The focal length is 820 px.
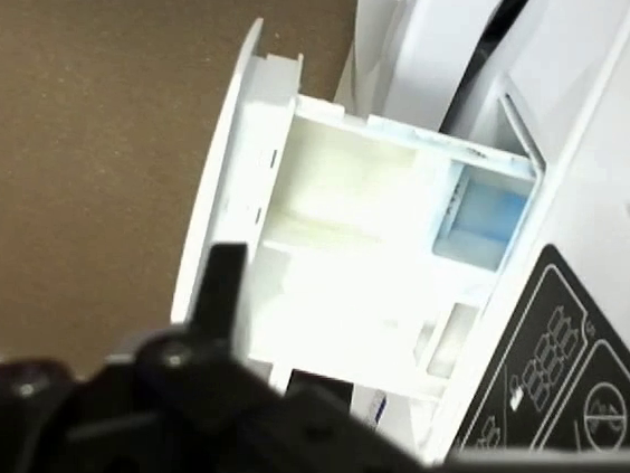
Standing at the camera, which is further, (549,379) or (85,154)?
(85,154)

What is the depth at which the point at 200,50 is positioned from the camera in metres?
1.097

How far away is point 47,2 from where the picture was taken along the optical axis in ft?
3.480

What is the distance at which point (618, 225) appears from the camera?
0.813 ft

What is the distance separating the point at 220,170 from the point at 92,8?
33.34 inches

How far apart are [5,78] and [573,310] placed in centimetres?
101.6

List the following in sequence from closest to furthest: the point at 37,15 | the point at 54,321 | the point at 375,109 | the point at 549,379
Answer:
the point at 549,379
the point at 375,109
the point at 37,15
the point at 54,321

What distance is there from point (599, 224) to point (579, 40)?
9.4 centimetres

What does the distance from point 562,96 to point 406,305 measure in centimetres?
11.1

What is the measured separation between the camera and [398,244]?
35.5 centimetres

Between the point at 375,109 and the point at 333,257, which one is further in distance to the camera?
the point at 375,109

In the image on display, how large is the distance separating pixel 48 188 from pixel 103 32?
0.254 m

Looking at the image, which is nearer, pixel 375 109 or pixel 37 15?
pixel 375 109

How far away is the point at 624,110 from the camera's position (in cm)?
25.7

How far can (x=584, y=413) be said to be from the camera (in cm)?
24.6

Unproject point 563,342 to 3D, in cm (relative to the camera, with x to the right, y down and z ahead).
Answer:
(8.0, 3.4, 26.6)

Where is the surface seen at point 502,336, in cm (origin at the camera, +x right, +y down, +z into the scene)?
(7.0, 3.7, 31.1)

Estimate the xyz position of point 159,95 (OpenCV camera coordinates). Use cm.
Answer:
(-21.6, -19.6, 112.8)

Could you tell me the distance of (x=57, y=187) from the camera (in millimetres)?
1195

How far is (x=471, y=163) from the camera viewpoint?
322mm

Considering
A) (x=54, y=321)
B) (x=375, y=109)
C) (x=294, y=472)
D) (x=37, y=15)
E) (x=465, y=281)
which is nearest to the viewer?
(x=294, y=472)

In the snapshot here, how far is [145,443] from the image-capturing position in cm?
11.6

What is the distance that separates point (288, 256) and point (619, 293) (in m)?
0.151
